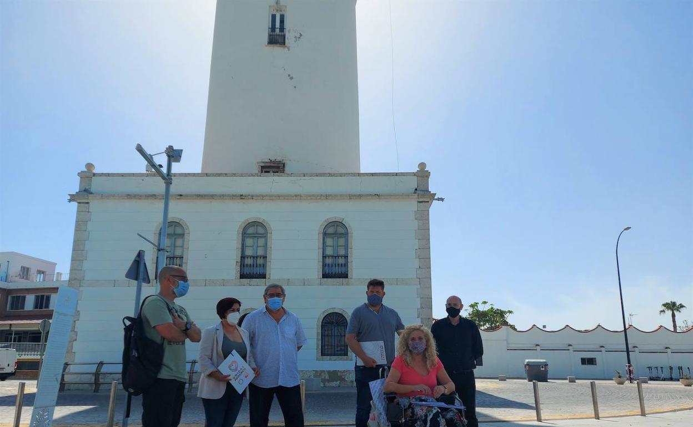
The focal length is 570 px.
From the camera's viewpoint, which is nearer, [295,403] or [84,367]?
[295,403]

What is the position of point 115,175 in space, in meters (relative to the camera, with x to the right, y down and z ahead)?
(-7.24, -1.19, 17.89)

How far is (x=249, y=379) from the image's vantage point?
543 cm

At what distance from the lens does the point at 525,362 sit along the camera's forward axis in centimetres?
3073

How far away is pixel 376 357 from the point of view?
6363mm

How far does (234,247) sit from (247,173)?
2.65 meters

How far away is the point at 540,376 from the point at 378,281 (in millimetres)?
23207

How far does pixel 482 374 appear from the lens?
3203 cm

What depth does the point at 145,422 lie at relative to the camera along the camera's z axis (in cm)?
459

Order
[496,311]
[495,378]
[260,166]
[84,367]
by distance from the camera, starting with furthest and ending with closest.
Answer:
[496,311]
[495,378]
[260,166]
[84,367]

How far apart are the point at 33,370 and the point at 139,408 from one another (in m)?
19.3

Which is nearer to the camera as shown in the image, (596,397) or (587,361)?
(596,397)

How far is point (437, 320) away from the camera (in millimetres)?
7074

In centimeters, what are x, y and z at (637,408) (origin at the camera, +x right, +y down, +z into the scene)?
(615, 414, 1206)

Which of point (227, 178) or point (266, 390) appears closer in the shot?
point (266, 390)

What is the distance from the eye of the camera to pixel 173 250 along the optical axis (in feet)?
56.8

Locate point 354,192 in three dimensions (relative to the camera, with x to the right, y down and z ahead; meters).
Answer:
(0.25, -0.65, 17.73)

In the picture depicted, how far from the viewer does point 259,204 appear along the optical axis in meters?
17.5

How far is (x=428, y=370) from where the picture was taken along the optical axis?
18.1 ft

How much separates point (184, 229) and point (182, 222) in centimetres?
23

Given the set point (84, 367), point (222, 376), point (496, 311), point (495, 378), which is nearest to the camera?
point (222, 376)

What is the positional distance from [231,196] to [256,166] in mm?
2269

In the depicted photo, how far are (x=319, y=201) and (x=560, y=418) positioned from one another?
9.63m
